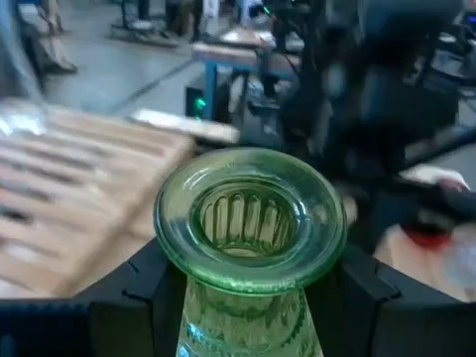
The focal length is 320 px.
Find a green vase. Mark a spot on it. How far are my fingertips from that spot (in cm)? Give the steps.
Where the fingertips would meet: pixel (248, 237), depth ≈ 11.0 cm
Green vase: pixel (250, 217), depth ≈ 10.3 cm
Ahead = object depth − fingertip depth = 10.3 − 11.0 = -0.7 cm
Right of the fingertips ≈ 0.0 cm
Down from the fingertips ≈ -0.7 cm
Total distance = √(ahead² + right² + down²) = √((-0.7)² + 0.0² + (-0.7)²) = 1.0 cm
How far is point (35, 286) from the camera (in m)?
0.188
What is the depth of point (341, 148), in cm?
23.2
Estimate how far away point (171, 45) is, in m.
5.102
